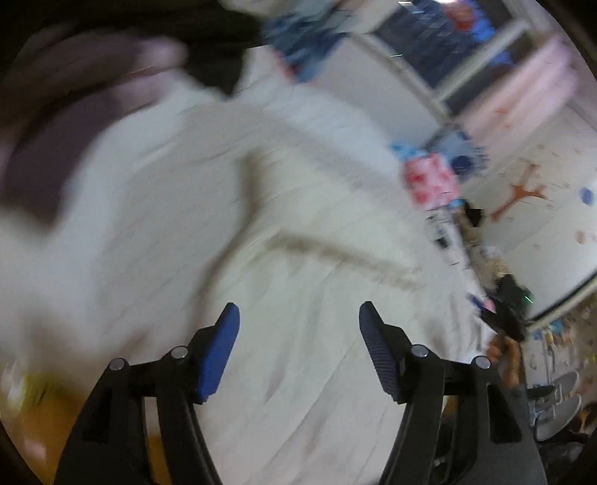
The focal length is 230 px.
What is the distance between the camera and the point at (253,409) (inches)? Roughly 8.2 in from the viewpoint.
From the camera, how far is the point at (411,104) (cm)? 104.7 cm, roughly.
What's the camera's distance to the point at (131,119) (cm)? 21.9 cm, roughly.
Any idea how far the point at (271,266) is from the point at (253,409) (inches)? approx 7.0 in
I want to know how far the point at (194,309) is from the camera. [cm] That's 21.3 cm.
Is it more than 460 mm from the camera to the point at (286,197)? No
